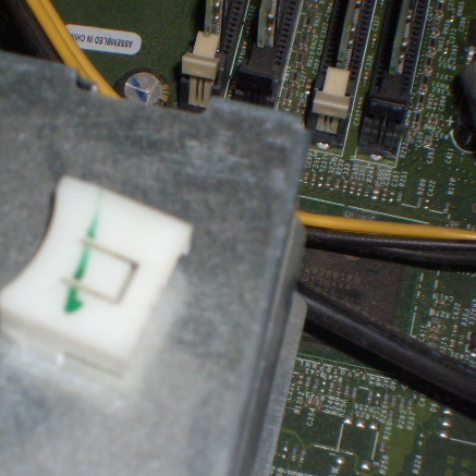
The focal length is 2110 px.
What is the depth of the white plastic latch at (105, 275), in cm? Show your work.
Endpoints: (132, 199), (53, 349)
Real size ≈ 2.3 cm
Size in pixels = √((132 - 53)² + (349 - 199)²) = 170 px
Depth = focal length · real size / size in pixels = 2110 · 2.3 / 170 = 28.5 cm
